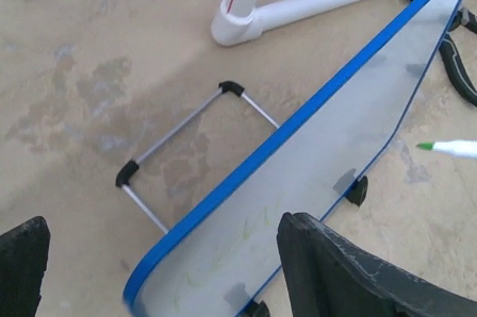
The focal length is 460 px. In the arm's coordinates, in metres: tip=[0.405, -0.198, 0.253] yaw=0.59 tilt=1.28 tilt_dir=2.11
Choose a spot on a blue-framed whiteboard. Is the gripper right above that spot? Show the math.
Blue-framed whiteboard: pixel (165, 294)
Where the gripper would land: (163, 239)
Gap right in the image ≈ 0.005 m
Gap up in the image ≈ -0.016 m
Image right, in the arm's axes = (cos(yaw), sin(yaw)) = (cos(0.59), sin(0.59)) = (0.831, 0.556)
Image up, in the arm's axes = (-sin(yaw), cos(yaw)) = (-0.556, 0.831)
Move = gap right × image right + gap up × image up = 0.005 × (0.831, 0.556) + (-0.016) × (-0.556, 0.831) = (0.013, -0.011) m
New position = tip + move = (0.405, -0.198) + (0.013, -0.011) = (0.418, -0.209) m
Distance to move = √(0.013² + (-0.011)²) = 0.017 m
Lined up (within 0.02 m)? 0.017 < 0.02, so yes
